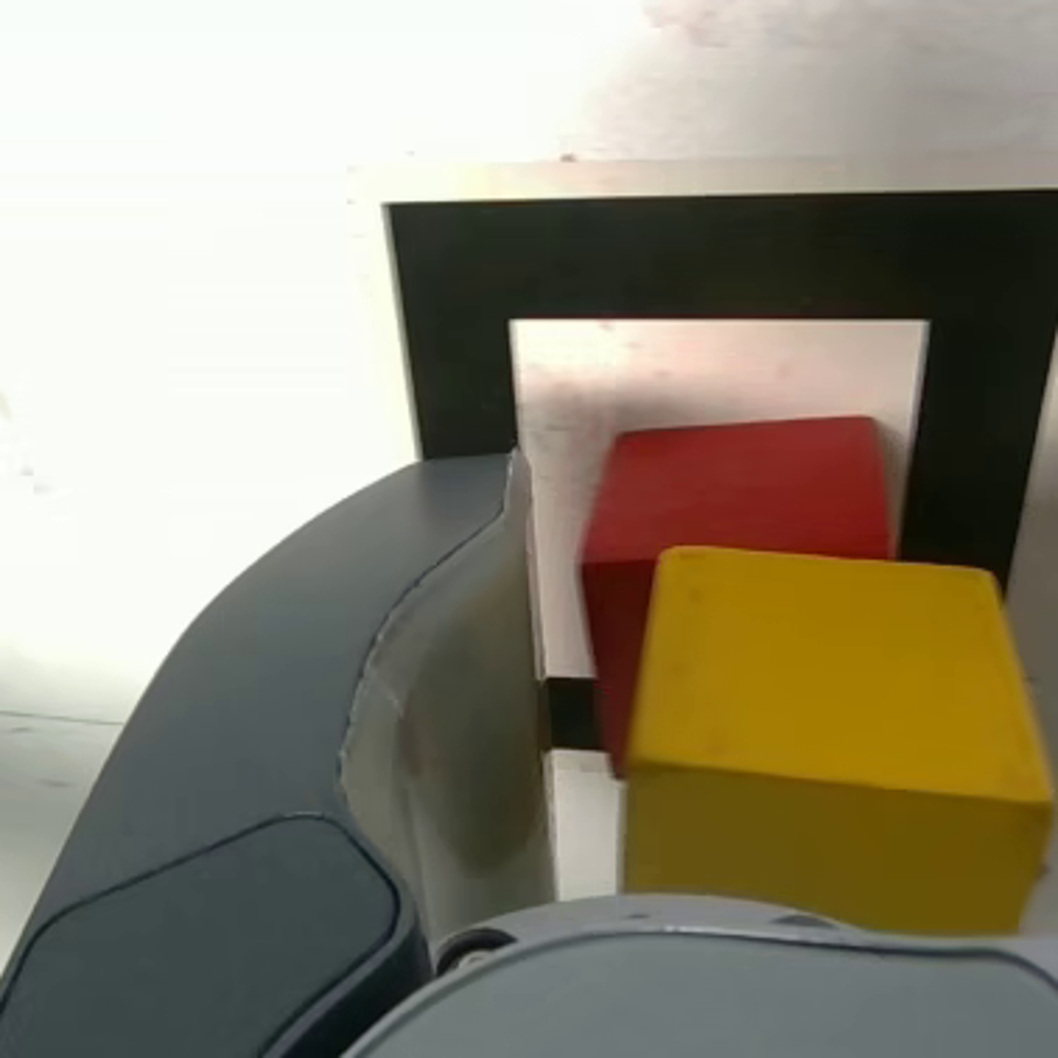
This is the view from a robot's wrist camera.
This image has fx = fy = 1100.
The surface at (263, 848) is 11.3 centimeters above the table.
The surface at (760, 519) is 2.9 centimeters above the table.
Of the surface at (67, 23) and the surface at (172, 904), the surface at (172, 904) is higher.
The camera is 15.9 centimeters above the table.
